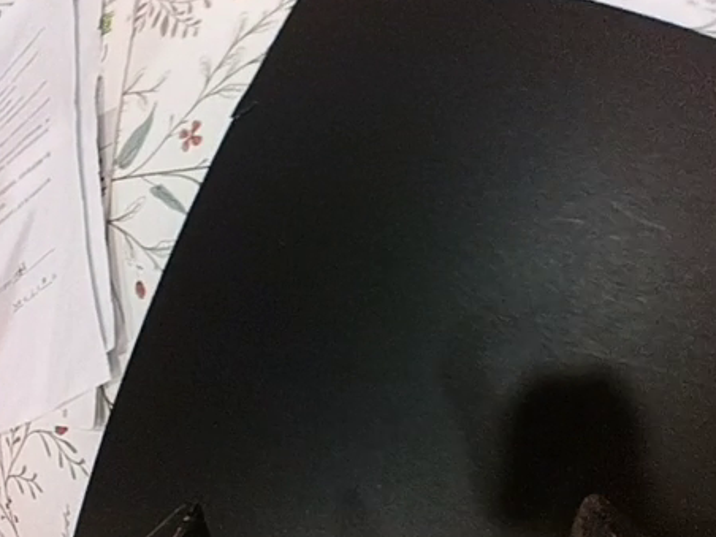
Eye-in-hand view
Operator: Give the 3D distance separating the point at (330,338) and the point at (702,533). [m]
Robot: 0.133 m.
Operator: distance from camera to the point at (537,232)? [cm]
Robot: 15.7 cm.
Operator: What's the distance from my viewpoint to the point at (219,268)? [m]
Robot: 0.201 m.
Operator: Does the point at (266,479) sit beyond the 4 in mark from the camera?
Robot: Yep.
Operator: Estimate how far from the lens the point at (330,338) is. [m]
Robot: 0.178 m.
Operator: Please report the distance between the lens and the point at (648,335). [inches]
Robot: 5.5 in.
